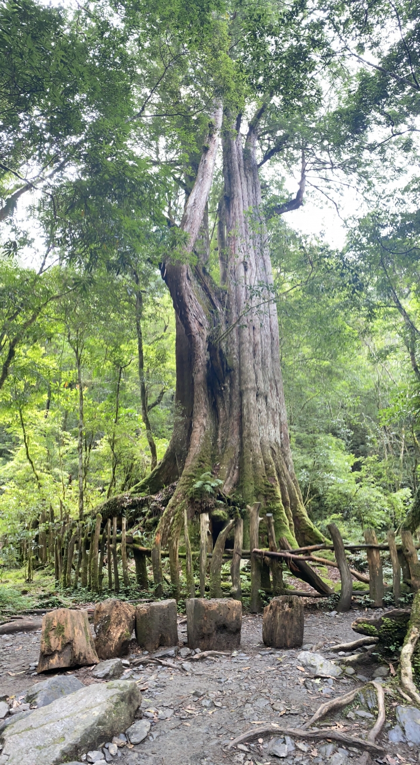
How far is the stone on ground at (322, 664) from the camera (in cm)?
342.7
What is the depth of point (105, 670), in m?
3.426
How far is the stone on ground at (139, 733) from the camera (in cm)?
250.0
